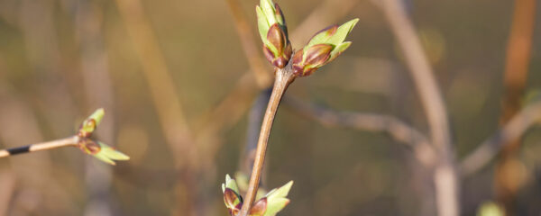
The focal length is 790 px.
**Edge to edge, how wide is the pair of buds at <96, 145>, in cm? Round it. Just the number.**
1

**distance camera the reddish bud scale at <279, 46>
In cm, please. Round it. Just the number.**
14

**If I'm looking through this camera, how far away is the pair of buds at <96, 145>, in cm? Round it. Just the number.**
16

